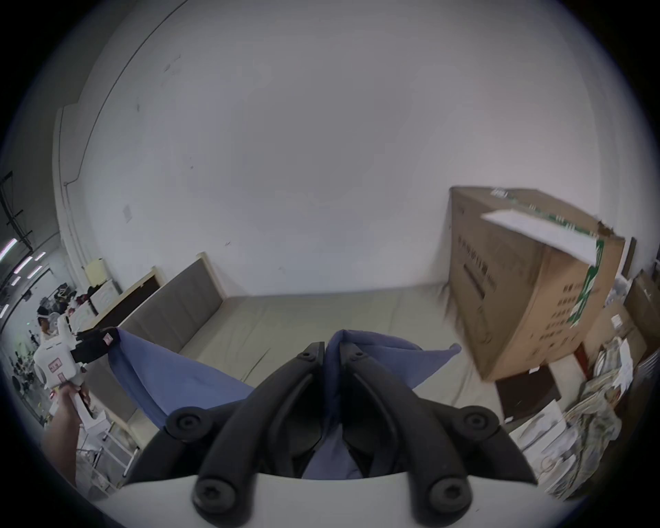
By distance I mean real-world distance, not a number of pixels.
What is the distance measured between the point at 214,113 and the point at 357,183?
2.959 feet

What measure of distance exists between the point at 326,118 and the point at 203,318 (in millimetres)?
1359

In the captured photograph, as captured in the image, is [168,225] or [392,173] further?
[168,225]

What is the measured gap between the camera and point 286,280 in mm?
1172

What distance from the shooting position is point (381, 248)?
0.957 metres

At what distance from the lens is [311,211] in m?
0.936

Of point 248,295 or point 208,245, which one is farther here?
point 248,295

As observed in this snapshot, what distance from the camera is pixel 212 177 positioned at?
3.067ft

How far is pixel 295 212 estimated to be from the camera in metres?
0.956

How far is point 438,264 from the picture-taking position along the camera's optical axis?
36.59 inches

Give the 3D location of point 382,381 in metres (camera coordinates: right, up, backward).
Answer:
(0.021, -0.047, -0.067)

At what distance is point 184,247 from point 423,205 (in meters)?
1.627

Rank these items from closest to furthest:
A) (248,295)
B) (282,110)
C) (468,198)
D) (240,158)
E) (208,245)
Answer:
(468,198), (282,110), (240,158), (208,245), (248,295)

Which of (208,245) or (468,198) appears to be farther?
(208,245)

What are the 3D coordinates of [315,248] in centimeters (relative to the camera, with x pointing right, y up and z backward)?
(-7.9, 8.7, -103.1)

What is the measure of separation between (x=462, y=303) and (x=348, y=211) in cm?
67.7

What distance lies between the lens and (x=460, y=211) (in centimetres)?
68.5

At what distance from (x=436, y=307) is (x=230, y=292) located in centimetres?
135.6

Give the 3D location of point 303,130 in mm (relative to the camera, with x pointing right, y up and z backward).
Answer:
(-118, 608, -745)

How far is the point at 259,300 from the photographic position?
121.7 centimetres

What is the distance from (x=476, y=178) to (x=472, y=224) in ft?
1.004

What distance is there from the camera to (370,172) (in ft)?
2.594

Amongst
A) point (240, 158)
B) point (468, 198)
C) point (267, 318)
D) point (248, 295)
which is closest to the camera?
point (468, 198)
